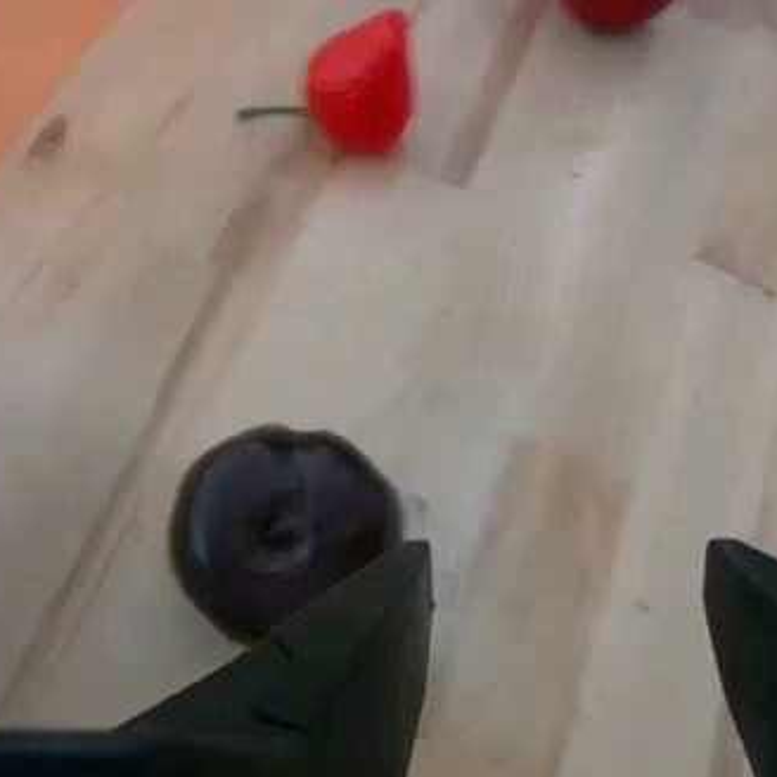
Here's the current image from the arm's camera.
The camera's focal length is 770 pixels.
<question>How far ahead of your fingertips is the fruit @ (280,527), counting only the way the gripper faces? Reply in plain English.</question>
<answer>Around 57 mm to go.</answer>
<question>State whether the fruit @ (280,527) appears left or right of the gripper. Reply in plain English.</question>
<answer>Easy: left.</answer>
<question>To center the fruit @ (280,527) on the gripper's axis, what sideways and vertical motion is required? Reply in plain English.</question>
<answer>You'd move 60 mm left and 23 mm down.</answer>
